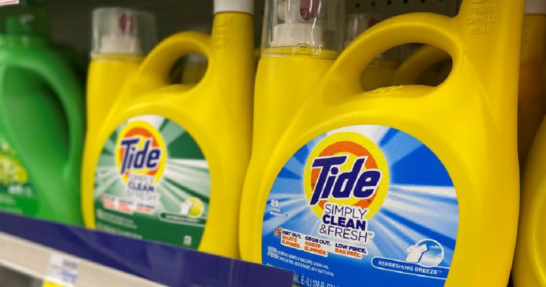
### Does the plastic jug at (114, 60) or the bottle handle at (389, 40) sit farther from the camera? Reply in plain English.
The plastic jug is deeper.

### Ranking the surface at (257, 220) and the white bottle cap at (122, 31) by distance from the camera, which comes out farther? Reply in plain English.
The white bottle cap at (122, 31) sits farther back.

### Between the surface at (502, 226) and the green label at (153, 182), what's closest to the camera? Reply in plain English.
The surface at (502, 226) is nearer.

